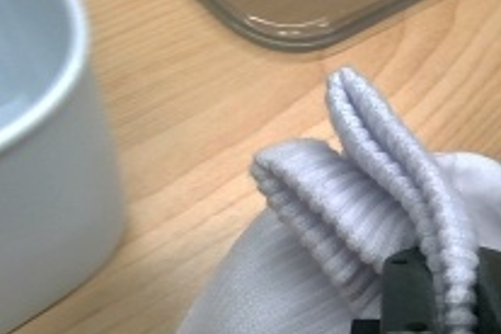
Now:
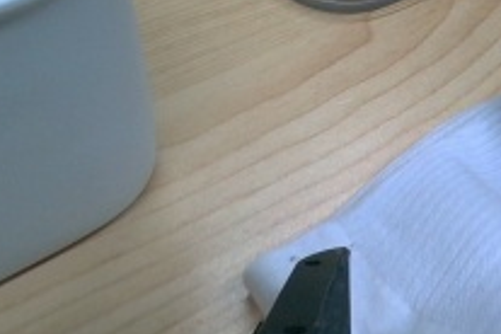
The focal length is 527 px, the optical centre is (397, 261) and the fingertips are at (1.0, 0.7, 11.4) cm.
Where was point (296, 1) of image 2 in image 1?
[252, 42]
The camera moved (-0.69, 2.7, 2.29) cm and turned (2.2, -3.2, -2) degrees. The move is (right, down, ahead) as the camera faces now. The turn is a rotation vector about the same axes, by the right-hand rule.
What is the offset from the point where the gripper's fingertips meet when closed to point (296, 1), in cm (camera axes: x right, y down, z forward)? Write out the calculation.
Same point in image 1: (252, 42)
Lens distortion: small
With the camera's turn undone = (252, 42) rotated by (-2.2, 3.2, 2) degrees = (292, 64)
Shift in y = 64 - 1 = 63 px
Pixels from centre = 64 - 261 = -197 px
Depth = (focal length * move down - pixels from centre * move ahead) / shift = (527 * 2.7 - (-197) * 2.29) / 63 = (1422.9 - (-451.13)) / 63 = 1874.03 / 63 = 29.7 cm
Right of the camera = (x - centre x) * depth / focal length = (296 - 397) * 29.7 / 527 = -5.7 cm
Down from the camera = (y - centre y) * depth / focal length = (1 - 261) * 29.7 / 527 = -14.7 cm
From the fingertips = (right, down, depth) - fingertips = (-5.7, -14.7, 29.7) - (1.0, 0.7, 11.4) = (-6.7, -15.4, 18.3) cm
Between the fingers? no
